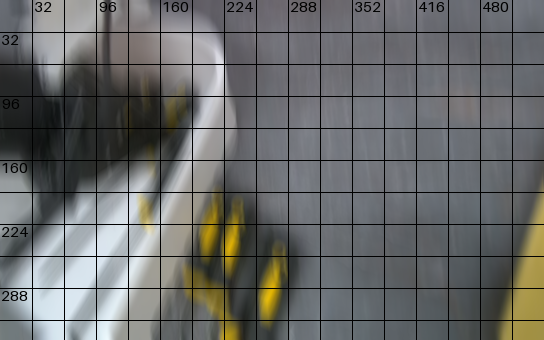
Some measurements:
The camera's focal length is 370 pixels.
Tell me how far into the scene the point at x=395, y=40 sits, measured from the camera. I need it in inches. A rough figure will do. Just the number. 11
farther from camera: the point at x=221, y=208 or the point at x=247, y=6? point at x=247, y=6
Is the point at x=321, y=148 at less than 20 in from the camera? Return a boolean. True
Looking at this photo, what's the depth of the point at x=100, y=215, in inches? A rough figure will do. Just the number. 10
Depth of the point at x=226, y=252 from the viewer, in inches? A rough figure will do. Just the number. 9
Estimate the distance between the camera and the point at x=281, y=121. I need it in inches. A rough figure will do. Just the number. 10
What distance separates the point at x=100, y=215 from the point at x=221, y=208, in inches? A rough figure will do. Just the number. 4
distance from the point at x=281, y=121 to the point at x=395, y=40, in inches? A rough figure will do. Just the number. 4
